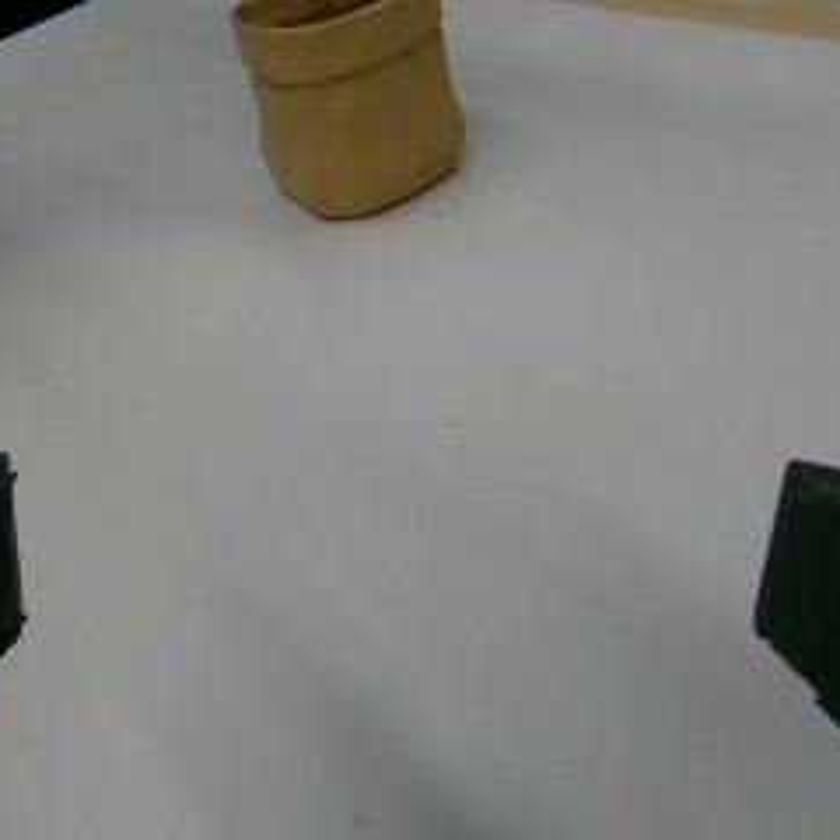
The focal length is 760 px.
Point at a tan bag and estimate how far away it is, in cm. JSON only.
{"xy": [344, 57], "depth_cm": 26.5}
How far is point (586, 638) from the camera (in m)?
0.173
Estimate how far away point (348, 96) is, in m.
0.275
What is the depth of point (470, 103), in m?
0.357
